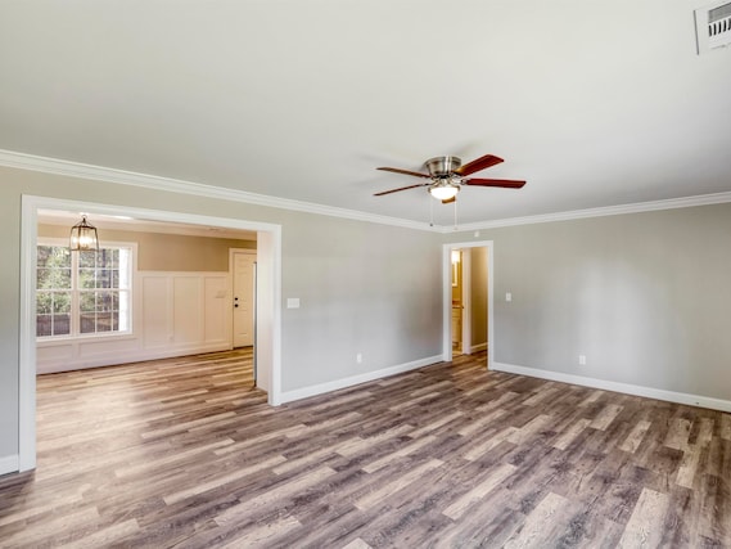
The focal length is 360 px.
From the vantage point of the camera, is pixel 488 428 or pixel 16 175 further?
pixel 488 428

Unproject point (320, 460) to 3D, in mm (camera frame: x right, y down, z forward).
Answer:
(-381, 1587, 3061)

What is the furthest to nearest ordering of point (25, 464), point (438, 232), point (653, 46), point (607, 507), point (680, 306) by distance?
point (438, 232) > point (680, 306) > point (25, 464) > point (607, 507) > point (653, 46)

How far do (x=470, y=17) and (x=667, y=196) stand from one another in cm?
419

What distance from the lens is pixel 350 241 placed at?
17.2 feet

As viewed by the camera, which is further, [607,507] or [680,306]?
[680,306]

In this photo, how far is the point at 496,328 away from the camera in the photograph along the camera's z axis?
6.05 metres

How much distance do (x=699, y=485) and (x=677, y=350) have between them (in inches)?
90.6

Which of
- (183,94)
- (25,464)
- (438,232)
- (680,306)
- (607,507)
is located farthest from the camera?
(438,232)

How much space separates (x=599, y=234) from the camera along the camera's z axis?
16.4ft

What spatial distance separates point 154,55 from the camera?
1646 millimetres

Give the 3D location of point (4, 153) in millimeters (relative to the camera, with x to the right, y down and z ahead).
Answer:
(-2805, -938, 2829)

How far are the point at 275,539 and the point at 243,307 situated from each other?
6393 mm

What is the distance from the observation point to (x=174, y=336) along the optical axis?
7.16m

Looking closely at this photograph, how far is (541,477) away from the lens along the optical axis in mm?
2788

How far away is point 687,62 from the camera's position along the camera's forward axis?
167 cm

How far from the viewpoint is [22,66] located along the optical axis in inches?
68.1

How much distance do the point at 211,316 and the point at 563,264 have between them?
22.0 ft

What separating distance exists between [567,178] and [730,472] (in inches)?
109

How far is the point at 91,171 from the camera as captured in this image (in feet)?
10.5

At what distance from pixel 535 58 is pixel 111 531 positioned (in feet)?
11.6

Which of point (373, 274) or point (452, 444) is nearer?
point (452, 444)

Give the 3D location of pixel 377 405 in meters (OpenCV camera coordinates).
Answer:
(0.14, 1.61, 4.40)
